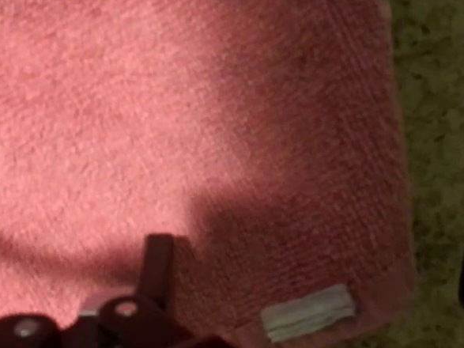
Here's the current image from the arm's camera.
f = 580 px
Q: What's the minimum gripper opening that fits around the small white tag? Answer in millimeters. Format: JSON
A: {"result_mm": 10}
